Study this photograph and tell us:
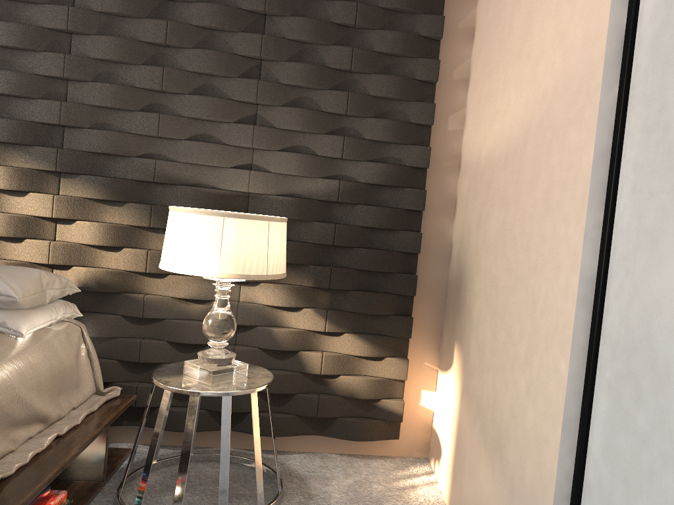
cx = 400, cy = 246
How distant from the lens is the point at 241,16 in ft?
8.34

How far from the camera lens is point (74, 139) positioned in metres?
2.50

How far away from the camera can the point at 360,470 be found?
261cm

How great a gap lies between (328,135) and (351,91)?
9.2 inches

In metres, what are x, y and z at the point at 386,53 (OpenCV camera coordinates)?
(-0.06, -0.88, 2.64)

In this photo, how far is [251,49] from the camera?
8.34ft

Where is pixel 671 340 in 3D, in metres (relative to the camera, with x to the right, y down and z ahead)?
(0.49, 0.17, 1.04)

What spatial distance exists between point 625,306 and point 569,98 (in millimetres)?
582

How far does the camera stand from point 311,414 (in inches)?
105

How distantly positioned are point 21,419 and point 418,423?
1648 mm

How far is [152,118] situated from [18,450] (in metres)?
1.38

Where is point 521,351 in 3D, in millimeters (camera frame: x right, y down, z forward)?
(347, 301, 1663)

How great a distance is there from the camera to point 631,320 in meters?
1.19

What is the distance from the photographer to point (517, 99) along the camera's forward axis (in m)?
1.94

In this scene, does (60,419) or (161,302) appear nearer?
(60,419)

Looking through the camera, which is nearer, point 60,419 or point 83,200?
point 60,419

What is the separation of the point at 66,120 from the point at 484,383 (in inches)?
80.1

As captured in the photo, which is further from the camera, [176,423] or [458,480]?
[176,423]

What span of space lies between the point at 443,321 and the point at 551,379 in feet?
4.53

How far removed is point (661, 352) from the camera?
1070 mm

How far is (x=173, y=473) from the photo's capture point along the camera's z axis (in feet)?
7.86
